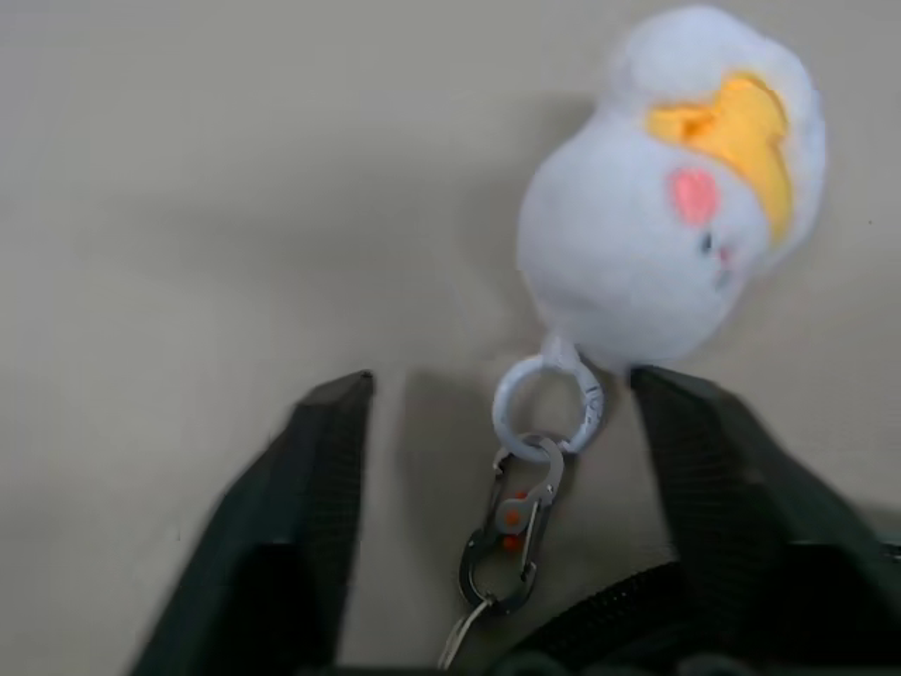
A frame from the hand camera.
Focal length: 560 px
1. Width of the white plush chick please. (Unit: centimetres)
About 4.4 cm.
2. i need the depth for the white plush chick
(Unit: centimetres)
Looks like 8.7 cm.
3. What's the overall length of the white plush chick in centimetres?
Approximately 6.9 cm.
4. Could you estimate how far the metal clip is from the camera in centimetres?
Maybe 10.3 cm.
